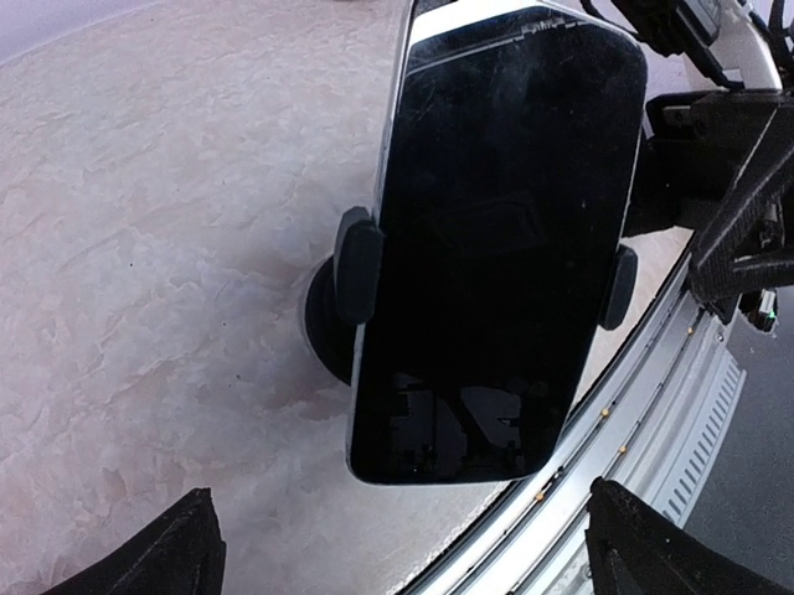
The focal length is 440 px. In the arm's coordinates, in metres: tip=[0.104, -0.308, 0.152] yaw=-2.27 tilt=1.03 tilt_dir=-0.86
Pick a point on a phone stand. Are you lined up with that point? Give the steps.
Phone stand: at (343, 290)
Going straight down, the gripper lands at: (334, 530)
Gap right in the image ≈ -0.019 m (as if seen from straight overhead; perspective puts the point's pixel right of the landing spot)
Gap up in the image ≈ 0.048 m
Image right, in the arm's axes = (cos(yaw), sin(yaw)) = (cos(-2.27), sin(-2.27)) = (-0.644, -0.765)
Image up, in the arm's axes = (-sin(yaw), cos(yaw)) = (0.765, -0.644)
Move = gap right × image right + gap up × image up = -0.019 × (-0.644, -0.765) + 0.048 × (0.765, -0.644) = (0.049, -0.016) m
Goal = tip + move = (0.104, -0.308) + (0.049, -0.016) = (0.153, -0.324) m
Length of the move = √(0.049² + (-0.016)²) = 0.052 m
Lined up (within 0.02 m)? 0.052 ≥ 0.02, so no
